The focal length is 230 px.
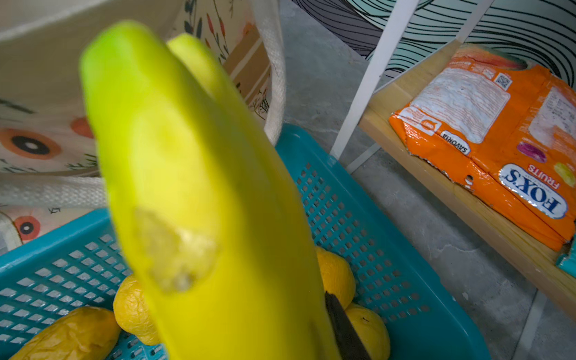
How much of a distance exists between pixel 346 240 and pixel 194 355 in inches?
8.53

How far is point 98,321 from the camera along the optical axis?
0.644ft

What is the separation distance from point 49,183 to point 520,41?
573 millimetres

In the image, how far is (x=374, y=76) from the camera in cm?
16.2

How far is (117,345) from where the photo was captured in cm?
22.0

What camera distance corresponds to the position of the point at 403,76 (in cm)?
22.5

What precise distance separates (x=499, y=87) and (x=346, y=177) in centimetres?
13.8

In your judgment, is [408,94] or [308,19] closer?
[408,94]

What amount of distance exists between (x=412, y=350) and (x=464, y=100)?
0.204 m

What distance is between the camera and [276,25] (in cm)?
14.0

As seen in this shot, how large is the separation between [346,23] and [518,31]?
313mm

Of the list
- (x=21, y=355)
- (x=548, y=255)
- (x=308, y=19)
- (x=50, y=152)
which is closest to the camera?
(x=50, y=152)

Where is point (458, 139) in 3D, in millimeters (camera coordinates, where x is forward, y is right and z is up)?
(169, 123, 28)

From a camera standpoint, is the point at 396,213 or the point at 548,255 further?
the point at 396,213

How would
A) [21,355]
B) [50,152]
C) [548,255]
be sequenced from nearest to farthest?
[50,152]
[548,255]
[21,355]

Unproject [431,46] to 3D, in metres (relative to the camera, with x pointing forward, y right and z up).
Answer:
(0.446, 0.277, 0.242)

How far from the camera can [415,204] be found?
34.8cm

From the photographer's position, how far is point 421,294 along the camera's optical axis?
197 mm

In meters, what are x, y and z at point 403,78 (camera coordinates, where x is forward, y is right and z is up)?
(0.224, 0.111, 0.093)

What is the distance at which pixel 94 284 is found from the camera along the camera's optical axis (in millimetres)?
208

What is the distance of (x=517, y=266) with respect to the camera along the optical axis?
157 millimetres

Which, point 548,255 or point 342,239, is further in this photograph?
point 342,239

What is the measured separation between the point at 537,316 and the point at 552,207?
252 mm
